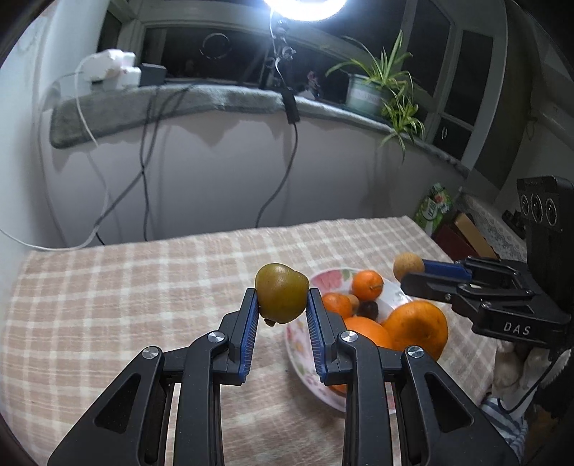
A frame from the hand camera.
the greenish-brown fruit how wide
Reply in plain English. I'd estimate 2.7 centimeters.
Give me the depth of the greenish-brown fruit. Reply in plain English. Estimated at 10.7 centimeters.
